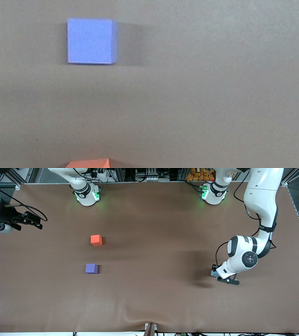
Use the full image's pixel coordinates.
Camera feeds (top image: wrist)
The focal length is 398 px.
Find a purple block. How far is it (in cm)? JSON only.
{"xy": [90, 41], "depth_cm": 54.0}
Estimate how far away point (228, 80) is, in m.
0.607
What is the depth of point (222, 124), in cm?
61.9
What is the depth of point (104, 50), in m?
0.541
